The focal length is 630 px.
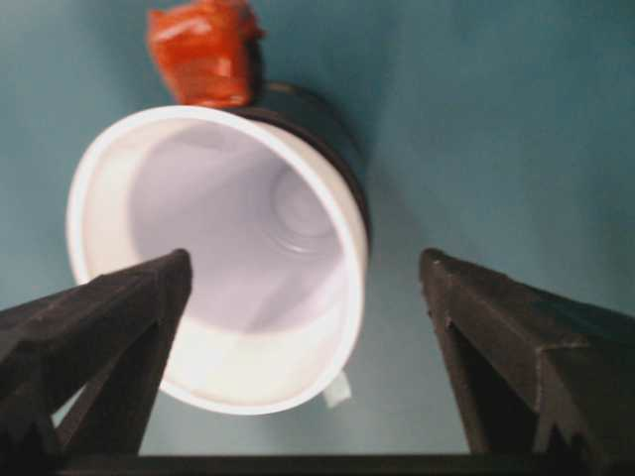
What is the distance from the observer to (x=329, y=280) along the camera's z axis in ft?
0.661

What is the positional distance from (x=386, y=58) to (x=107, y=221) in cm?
11.0

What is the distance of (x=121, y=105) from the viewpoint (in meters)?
0.223

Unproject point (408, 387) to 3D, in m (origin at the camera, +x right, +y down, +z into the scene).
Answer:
(0.034, 0.052, 0.270)

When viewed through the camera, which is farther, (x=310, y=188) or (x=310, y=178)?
(x=310, y=188)

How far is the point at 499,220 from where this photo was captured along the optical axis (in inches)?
9.35

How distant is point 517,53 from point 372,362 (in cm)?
13.4

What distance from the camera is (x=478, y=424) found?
0.098m

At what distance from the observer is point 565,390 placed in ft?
0.201

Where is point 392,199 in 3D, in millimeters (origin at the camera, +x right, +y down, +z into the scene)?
(23, -25, 235)

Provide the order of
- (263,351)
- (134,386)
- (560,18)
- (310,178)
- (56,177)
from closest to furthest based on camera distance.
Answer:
(134,386) → (310,178) → (263,351) → (560,18) → (56,177)

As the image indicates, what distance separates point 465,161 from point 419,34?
4.8 cm

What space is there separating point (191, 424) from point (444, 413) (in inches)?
4.48

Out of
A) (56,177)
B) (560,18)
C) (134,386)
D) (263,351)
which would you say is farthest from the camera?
(56,177)

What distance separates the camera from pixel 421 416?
276 millimetres

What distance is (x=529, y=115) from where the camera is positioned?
8.69 inches

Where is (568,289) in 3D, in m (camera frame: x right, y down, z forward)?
(0.096, 0.009, 0.248)

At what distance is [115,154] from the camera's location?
0.503 feet

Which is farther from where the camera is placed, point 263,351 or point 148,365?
point 263,351

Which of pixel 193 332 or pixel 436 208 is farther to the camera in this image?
pixel 436 208

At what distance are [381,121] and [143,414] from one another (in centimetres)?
15.1

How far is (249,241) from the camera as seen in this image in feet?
0.696

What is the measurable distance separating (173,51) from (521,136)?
0.429 feet
